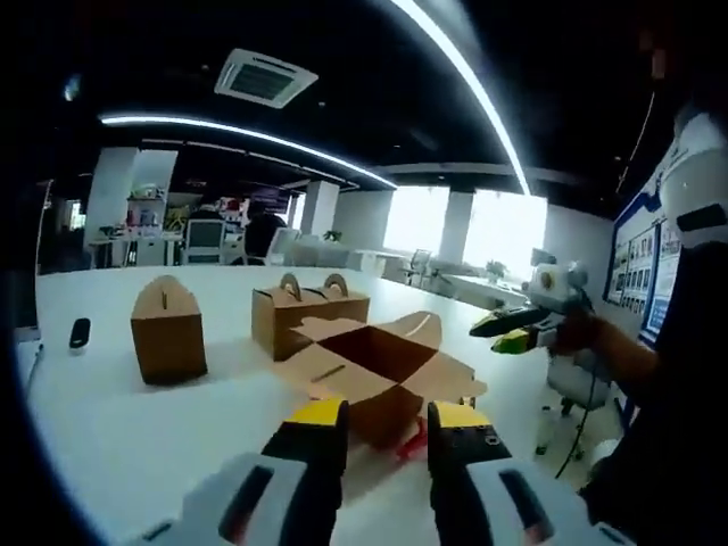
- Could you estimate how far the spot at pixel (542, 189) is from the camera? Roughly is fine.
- 355 centimeters.
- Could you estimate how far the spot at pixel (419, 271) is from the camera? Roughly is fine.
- 504 centimeters.
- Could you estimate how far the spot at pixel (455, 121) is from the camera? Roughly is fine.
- 241 centimeters.
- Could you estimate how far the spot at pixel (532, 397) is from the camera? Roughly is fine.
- 31 centimeters.
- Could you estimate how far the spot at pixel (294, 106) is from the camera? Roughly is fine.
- 228 centimeters.
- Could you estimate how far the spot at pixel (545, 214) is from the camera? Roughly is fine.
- 367 centimeters.
